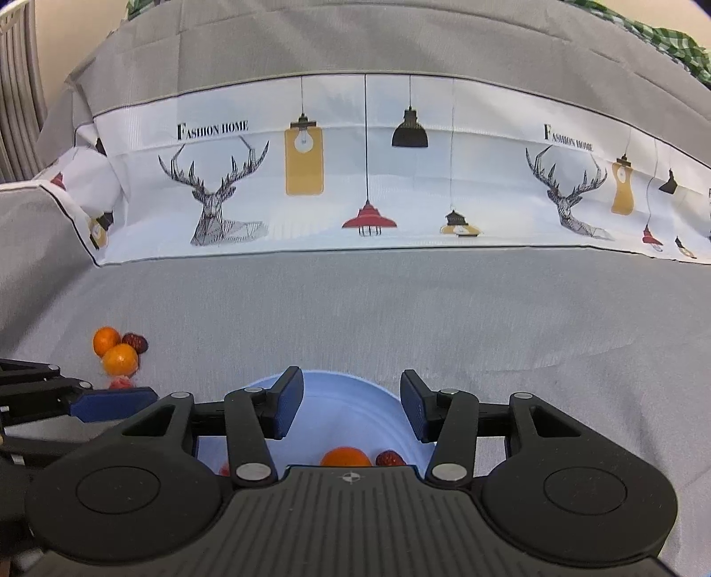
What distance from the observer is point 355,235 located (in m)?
0.476

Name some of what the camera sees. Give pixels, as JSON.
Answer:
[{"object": "pinkish-red fruit", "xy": [120, 383]}]

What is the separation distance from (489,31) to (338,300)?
50.0cm

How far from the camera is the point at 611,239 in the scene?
0.477m

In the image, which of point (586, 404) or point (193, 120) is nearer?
point (586, 404)

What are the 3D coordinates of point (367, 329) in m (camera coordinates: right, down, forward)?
(0.016, 0.032, 0.347)

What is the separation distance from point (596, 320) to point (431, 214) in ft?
0.975

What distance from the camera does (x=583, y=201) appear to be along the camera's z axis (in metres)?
0.499

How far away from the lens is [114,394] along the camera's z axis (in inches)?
5.87

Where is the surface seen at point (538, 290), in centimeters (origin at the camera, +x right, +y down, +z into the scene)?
(24.2, -1.1, 38.4)

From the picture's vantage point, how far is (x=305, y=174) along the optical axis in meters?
0.505

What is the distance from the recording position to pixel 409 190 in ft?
1.675

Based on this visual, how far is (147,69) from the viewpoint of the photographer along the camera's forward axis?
39.7 cm

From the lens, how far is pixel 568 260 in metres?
0.430

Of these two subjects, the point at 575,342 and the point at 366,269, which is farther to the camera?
the point at 366,269

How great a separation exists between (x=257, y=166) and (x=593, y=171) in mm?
613

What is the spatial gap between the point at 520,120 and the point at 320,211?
1.224 feet

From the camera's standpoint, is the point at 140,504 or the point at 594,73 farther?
the point at 594,73
